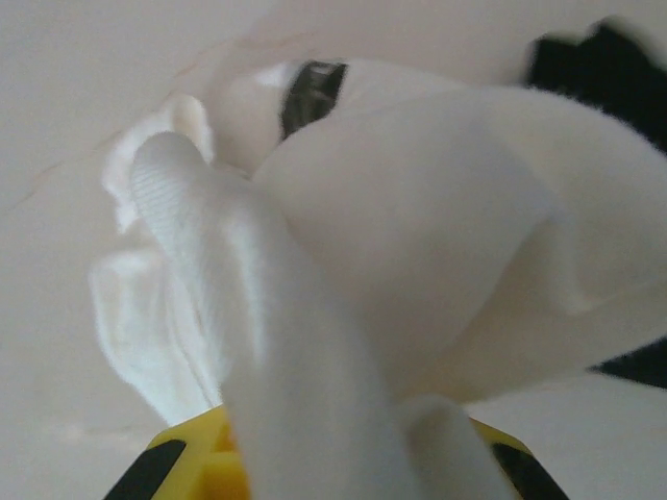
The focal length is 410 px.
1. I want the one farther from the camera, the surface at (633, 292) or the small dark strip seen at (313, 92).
small dark strip seen at (313, 92)
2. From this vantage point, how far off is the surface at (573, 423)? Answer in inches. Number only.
9.6
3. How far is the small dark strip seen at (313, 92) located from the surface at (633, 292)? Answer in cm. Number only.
20.0
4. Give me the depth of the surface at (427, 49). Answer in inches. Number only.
9.7
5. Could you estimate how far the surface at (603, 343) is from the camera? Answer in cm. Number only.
20.2
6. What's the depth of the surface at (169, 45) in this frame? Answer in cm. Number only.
24.8
